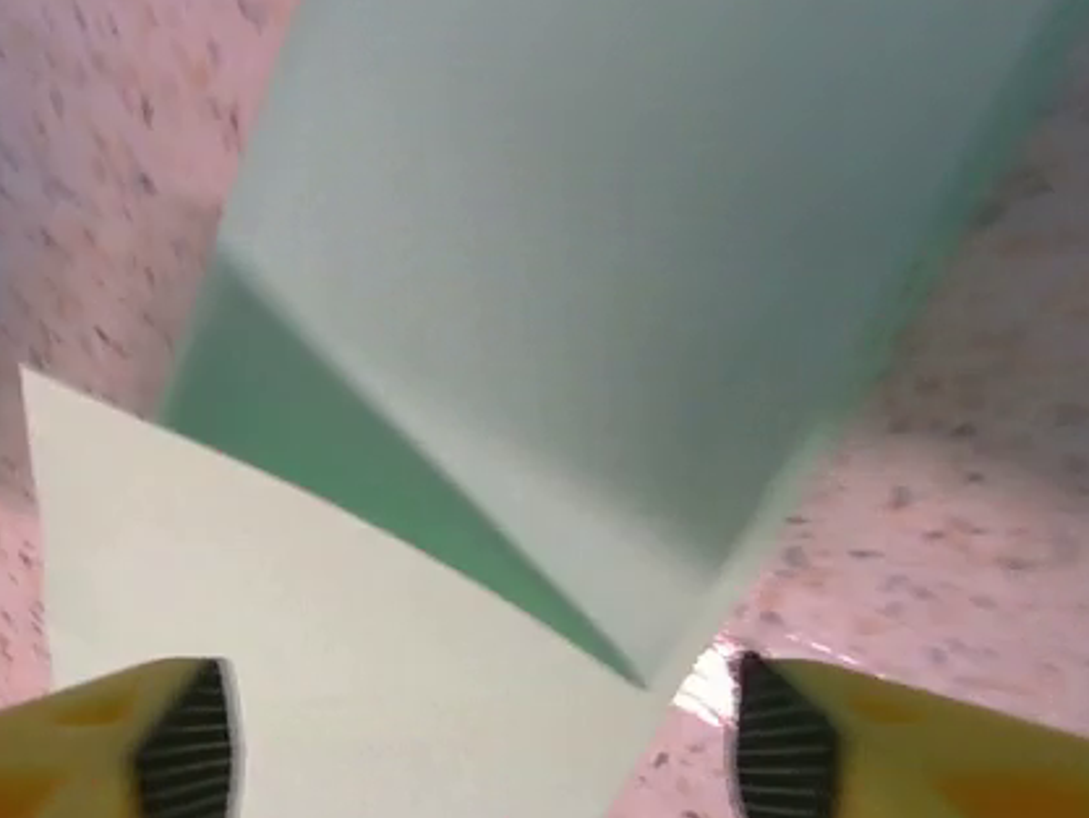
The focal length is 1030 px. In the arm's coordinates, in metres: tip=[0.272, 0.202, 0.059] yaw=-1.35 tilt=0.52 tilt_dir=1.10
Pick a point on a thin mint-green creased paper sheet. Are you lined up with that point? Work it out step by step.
Thin mint-green creased paper sheet: pixel (690, 6)
Going straight down, the gripper lands at: (645, 526)
Gap right in the image ≈ 0.006 m
Gap up in the image ≈ 0.069 m
Image right, in the arm's axes = (cos(yaw), sin(yaw)) = (cos(-1.35), sin(-1.35)) = (0.219, -0.976)
Image up, in the arm's axes = (-sin(yaw), cos(yaw)) = (0.976, 0.219)
Move = gap right × image right + gap up × image up = 0.006 × (0.219, -0.976) + 0.069 × (0.976, 0.219) = (0.069, 0.009) m
New position = tip + move = (0.272, 0.202) + (0.069, 0.009) = (0.341, 0.211) m
Length of the move = √(0.069² + 0.009²) = 0.070 m
Lined up (within 0.02 m)? 0.070 ≥ 0.02, so no
